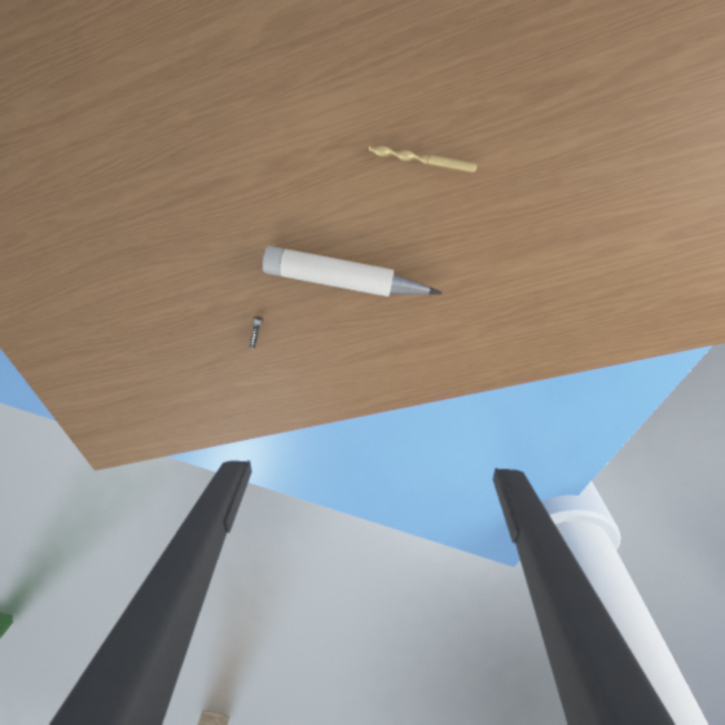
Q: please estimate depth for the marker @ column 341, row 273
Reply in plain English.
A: From where the picture was taken, the marker @ column 341, row 273 is about 28.2 centimeters away.
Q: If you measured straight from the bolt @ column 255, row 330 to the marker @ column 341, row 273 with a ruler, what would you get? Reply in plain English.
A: The estimated distance from the marker @ column 341, row 273 to the bolt @ column 255, row 330 is 8.6 centimeters.
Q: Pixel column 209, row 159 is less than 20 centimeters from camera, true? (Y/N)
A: N
